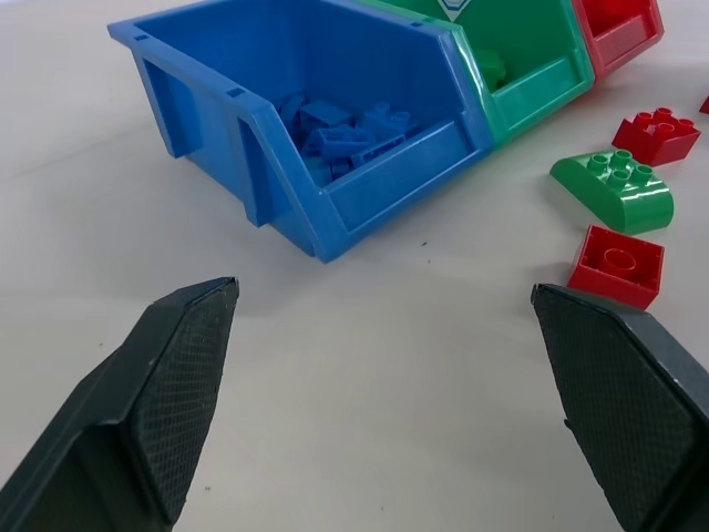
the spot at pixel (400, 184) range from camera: 20 cm
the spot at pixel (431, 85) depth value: 23 cm
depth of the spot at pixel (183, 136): 26 cm
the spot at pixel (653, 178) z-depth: 23 cm
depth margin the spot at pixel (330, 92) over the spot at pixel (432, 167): 9 cm
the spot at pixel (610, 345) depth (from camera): 7 cm
